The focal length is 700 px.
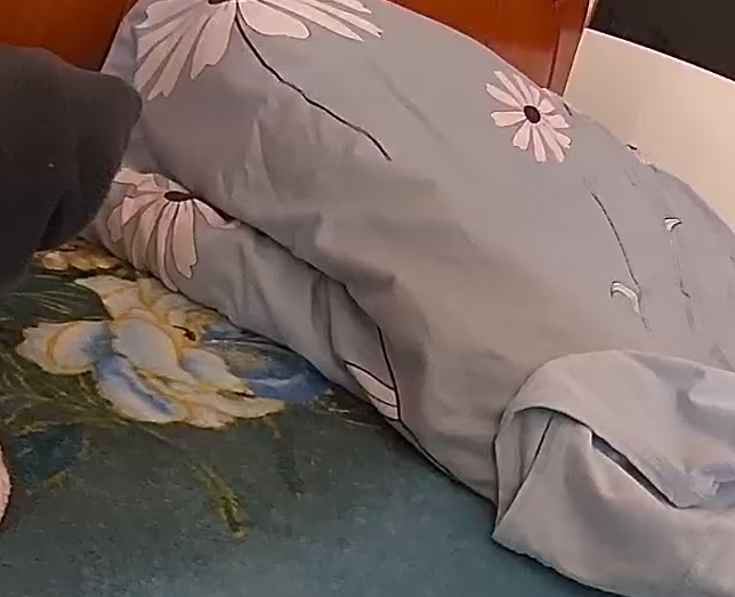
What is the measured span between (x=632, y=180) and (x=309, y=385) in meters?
0.686

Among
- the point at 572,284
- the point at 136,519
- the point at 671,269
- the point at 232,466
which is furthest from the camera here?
the point at 671,269

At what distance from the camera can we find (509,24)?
47.65 inches

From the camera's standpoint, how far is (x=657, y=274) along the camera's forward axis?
0.874m

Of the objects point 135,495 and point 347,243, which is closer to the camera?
point 135,495

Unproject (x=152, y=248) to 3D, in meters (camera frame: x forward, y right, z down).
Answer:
(0.494, -0.154, -0.042)

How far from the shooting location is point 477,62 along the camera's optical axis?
75.9 cm

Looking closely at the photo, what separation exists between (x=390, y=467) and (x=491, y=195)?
1.123 ft

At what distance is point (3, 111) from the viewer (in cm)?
16.8

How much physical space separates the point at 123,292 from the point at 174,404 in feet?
0.488

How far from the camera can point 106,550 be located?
23.4 centimetres

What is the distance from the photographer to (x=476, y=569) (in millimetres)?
296

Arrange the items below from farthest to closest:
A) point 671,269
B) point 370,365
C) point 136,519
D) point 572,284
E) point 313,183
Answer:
point 671,269, point 572,284, point 313,183, point 370,365, point 136,519

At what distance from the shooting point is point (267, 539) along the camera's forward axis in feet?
0.897

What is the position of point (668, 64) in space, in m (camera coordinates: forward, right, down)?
(1.578, 0.722, -0.625)

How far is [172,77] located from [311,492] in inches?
15.92

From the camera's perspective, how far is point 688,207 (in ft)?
3.648

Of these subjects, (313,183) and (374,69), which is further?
(374,69)

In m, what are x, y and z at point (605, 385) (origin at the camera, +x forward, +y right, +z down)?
(0.348, 0.123, 0.041)

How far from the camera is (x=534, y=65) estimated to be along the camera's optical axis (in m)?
1.320

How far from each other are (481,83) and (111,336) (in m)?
0.491

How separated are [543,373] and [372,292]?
0.360ft

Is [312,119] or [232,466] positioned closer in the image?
[232,466]
